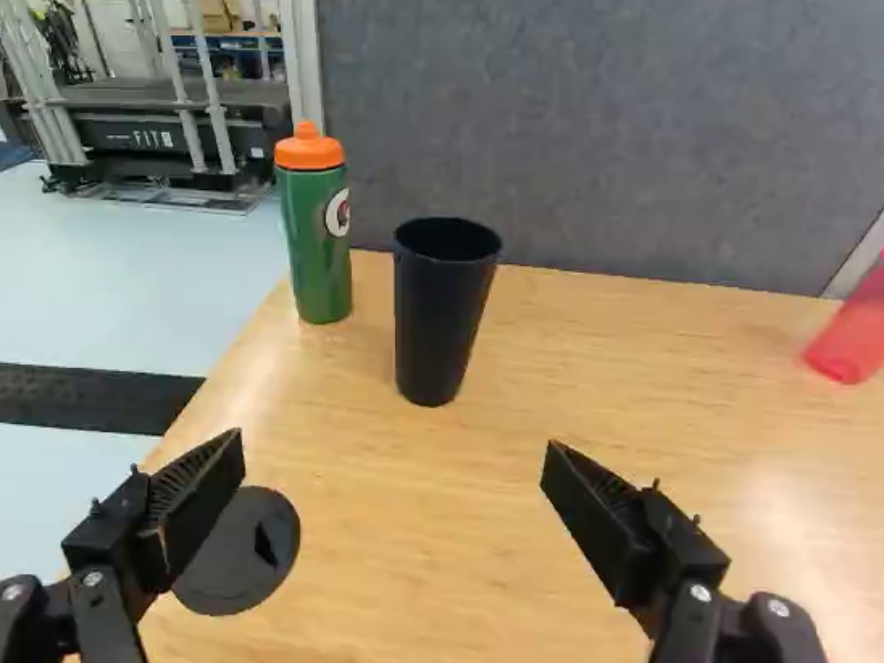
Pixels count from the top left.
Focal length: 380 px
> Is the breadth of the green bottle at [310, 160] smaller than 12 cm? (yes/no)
yes
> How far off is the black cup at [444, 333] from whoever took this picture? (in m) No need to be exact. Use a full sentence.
Seen from the camera, the black cup at [444, 333] lies at a depth of 0.33 m.
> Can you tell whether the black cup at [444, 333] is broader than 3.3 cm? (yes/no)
yes
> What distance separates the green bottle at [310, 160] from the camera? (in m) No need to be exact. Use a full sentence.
The estimated depth of the green bottle at [310, 160] from the camera is 0.38 m.
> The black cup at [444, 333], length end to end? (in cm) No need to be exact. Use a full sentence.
The physical length of the black cup at [444, 333] comes to roughly 18 cm.
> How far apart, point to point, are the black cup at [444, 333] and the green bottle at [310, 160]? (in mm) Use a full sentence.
The direct distance between the black cup at [444, 333] and the green bottle at [310, 160] works out to 218 mm.
